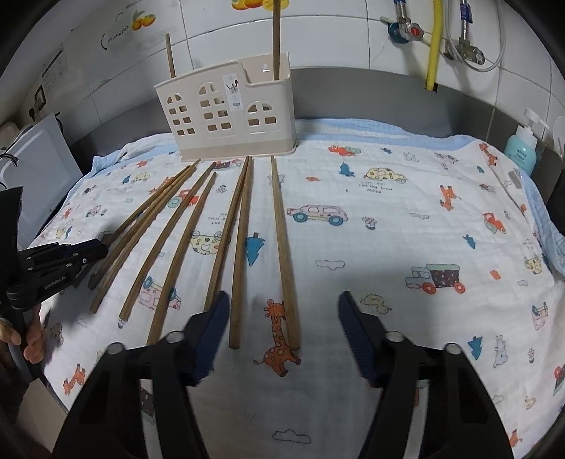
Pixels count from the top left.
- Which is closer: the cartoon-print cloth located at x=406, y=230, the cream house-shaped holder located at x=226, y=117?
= cartoon-print cloth
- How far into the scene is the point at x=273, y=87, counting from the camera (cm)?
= 21.4
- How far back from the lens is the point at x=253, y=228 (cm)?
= 19.8
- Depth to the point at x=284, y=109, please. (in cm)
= 24.0
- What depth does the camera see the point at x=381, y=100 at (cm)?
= 30.1
